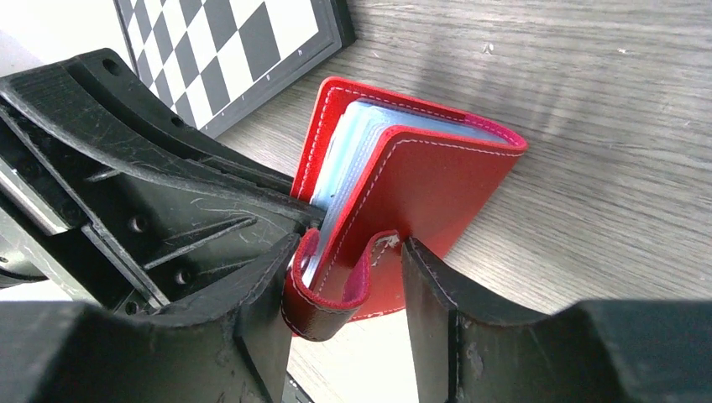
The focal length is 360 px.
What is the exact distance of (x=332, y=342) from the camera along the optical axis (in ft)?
0.913

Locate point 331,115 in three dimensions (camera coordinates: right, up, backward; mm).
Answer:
(-10, 31, -131)

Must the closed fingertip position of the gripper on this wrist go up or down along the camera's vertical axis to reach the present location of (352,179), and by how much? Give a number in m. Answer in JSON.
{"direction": "up", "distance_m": 0.025}

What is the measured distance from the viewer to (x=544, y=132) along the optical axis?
13.7 centimetres

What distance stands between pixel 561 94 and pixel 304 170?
0.100m

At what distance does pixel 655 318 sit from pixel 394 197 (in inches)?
3.45

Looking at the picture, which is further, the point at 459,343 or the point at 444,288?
the point at 444,288

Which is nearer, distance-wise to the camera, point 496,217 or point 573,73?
point 573,73

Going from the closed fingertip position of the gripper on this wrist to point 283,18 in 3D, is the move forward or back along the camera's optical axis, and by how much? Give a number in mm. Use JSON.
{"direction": "forward", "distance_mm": 48}

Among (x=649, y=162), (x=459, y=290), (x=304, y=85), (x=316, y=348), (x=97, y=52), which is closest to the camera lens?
(x=459, y=290)

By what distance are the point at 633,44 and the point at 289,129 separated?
0.636 ft

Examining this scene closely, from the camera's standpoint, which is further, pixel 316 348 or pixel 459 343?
pixel 316 348

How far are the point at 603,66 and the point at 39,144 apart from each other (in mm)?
188

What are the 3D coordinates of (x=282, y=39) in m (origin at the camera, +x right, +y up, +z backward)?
(-0.042, 0.092, -0.202)

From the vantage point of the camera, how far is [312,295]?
0.344 feet

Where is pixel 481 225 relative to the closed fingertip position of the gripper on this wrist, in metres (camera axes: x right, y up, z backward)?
(0.059, 0.006, -0.016)

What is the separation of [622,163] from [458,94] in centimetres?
6.7

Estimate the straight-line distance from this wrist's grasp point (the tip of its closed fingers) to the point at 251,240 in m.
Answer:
0.042

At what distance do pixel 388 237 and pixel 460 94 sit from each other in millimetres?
74

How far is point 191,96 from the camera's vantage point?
30.5 cm

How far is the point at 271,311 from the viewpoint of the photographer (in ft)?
0.317

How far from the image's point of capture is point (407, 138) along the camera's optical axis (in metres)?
0.103

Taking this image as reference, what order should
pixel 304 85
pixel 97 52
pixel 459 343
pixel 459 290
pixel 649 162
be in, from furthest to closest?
1. pixel 304 85
2. pixel 97 52
3. pixel 649 162
4. pixel 459 290
5. pixel 459 343

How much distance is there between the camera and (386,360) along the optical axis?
0.236m

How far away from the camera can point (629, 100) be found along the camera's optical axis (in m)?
0.117

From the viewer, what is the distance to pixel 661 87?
111 millimetres

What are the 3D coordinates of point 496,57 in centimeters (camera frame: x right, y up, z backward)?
(5.5, 5.8, -14.3)
